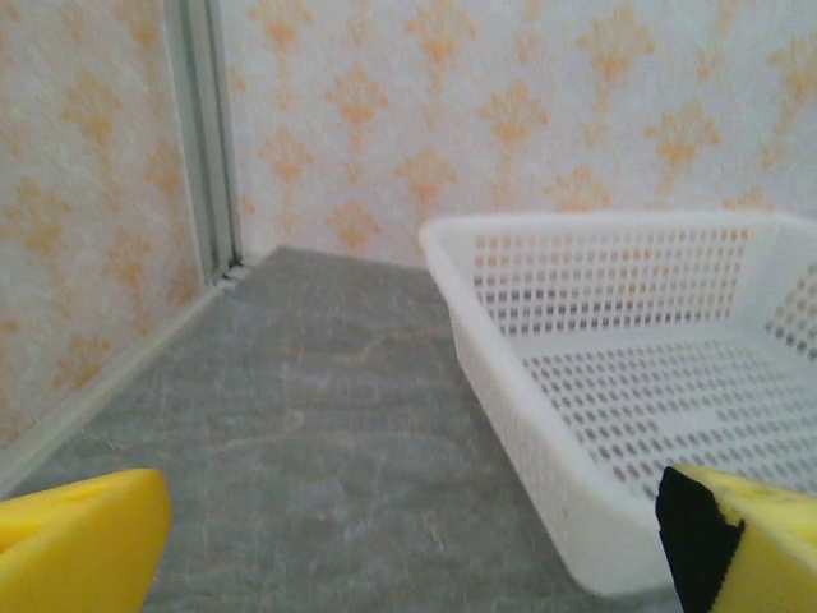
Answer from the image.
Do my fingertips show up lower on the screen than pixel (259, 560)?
no

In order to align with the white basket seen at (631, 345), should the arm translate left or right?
right

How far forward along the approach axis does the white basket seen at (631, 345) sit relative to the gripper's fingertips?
about 29.2 centimetres

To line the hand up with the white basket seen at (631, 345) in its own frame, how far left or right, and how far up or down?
right by 18.3 centimetres, down by 13.6 centimetres

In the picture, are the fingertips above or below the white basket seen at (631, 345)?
below

